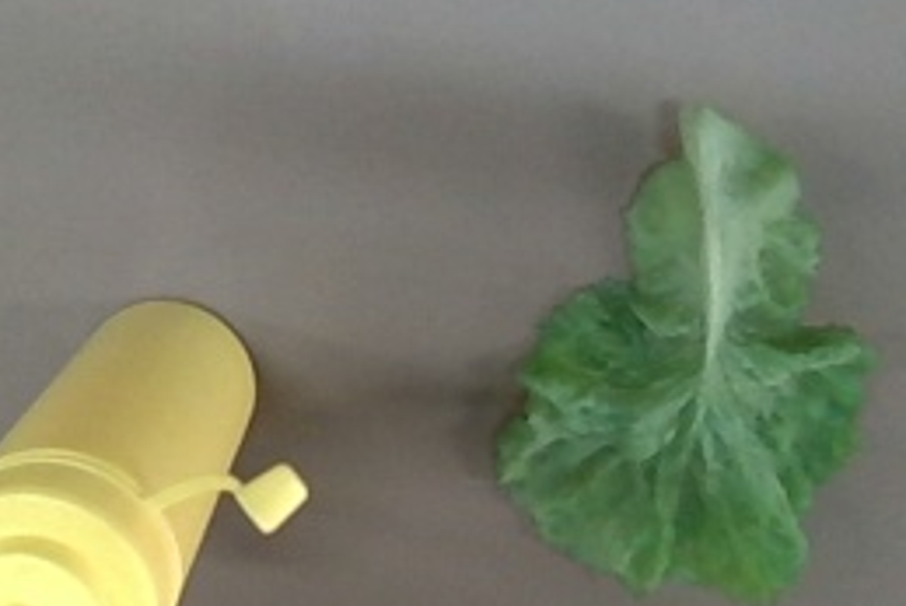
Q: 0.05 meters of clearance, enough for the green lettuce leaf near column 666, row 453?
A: No
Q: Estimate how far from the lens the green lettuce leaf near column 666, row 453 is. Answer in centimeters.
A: 45.7
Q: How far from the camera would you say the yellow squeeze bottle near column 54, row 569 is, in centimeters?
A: 31.9
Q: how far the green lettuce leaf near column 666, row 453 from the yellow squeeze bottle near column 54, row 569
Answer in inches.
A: 8.9
